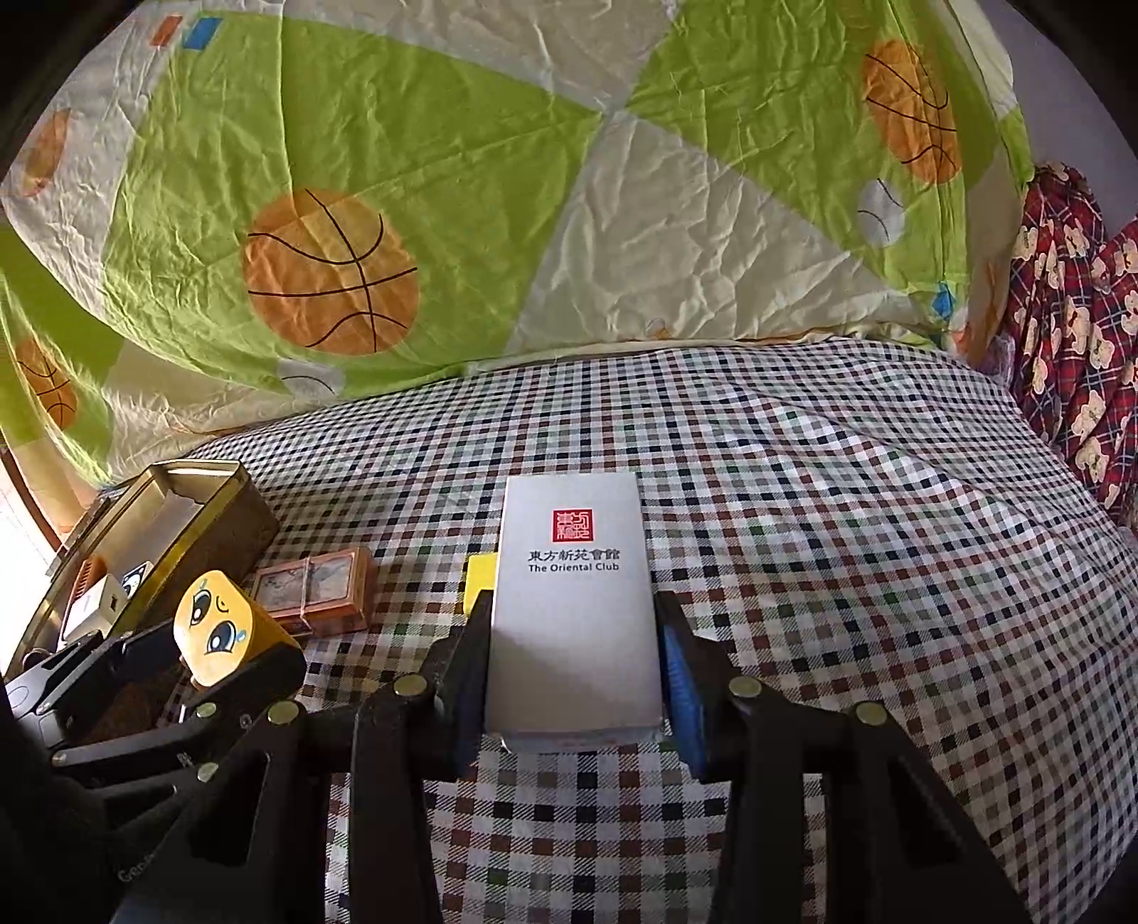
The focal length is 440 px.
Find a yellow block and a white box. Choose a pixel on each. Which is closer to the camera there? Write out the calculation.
Yellow block: at (480, 566), depth ≈ 16.3 cm
White box: at (575, 659), depth ≈ 9.5 cm
Compare the depths: 9.5 < 16.3
Closer: white box
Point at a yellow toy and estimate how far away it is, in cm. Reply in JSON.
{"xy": [222, 630], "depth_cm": 11.2}
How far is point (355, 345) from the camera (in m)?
0.322
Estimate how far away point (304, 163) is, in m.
0.211
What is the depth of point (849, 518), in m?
0.190
